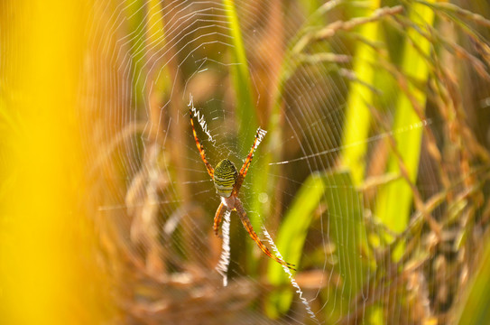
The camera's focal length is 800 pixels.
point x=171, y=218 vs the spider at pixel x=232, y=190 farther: point x=171, y=218
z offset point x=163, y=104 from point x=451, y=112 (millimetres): 55
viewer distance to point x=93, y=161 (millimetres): 297
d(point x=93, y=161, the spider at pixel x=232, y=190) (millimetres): 68
